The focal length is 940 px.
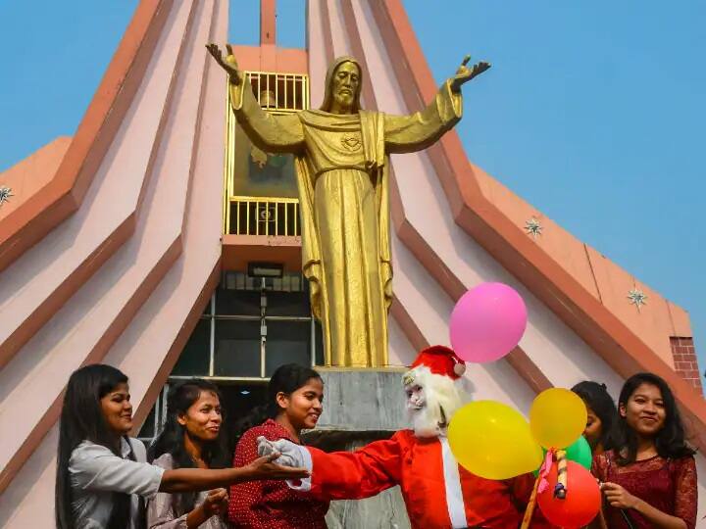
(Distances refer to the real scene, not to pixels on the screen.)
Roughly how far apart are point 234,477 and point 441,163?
24.7 ft

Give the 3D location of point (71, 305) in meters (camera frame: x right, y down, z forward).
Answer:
(-2.71, 0.39, 8.98)

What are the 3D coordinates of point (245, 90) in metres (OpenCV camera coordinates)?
(-0.59, -0.96, 5.16)

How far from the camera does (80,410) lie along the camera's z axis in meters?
2.93

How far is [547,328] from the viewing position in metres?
9.53

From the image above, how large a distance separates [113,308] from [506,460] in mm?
6748

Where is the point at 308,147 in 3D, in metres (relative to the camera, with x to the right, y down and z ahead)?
(-0.25, -0.67, 5.33)

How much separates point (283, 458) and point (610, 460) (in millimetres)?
1171

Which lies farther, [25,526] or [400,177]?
[400,177]

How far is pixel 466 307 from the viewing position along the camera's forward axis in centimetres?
328

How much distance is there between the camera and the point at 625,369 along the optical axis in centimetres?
918

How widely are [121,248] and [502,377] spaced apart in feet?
13.5

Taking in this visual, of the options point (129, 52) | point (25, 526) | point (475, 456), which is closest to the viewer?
point (475, 456)

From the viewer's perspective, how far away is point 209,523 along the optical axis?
10.9 feet

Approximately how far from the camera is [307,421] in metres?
3.41

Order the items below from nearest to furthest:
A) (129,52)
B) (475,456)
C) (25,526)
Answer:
(475,456)
(25,526)
(129,52)

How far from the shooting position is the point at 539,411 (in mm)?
2855

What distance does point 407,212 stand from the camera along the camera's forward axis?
9.79 meters

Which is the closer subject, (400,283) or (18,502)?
(18,502)

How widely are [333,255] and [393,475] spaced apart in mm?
2145

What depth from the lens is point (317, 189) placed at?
17.4ft

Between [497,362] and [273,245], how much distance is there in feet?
8.92

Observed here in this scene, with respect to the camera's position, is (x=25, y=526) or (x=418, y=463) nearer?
(x=418, y=463)
